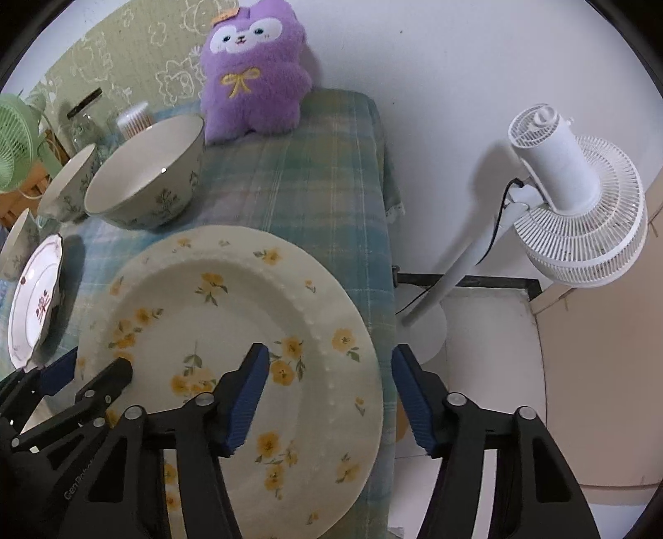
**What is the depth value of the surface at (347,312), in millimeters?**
Close to 127 millimeters.

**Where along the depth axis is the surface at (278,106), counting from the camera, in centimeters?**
Looks like 22.6 centimeters.

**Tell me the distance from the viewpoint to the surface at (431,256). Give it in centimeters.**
Roughly 76.1 centimeters from the viewpoint.

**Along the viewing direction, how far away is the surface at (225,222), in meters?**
0.196 meters.

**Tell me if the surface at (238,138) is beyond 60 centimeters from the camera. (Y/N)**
N

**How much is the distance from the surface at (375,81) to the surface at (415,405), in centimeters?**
Just about 42.7 centimeters.

